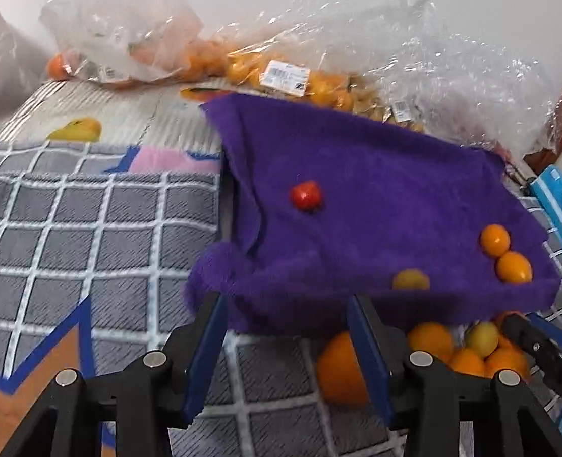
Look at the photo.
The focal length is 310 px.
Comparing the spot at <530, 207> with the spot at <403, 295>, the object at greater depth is the spot at <530, 207>.
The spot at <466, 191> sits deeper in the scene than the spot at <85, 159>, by 9.5 centimetres.
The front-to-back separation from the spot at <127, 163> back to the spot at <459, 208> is 6.2 centimetres.
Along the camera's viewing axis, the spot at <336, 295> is 15.4 centimetres out.
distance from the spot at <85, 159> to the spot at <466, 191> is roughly 38.7 centimetres
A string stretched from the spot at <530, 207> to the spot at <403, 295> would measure 36.0 centimetres.
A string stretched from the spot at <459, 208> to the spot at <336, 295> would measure 21.2 centimetres.
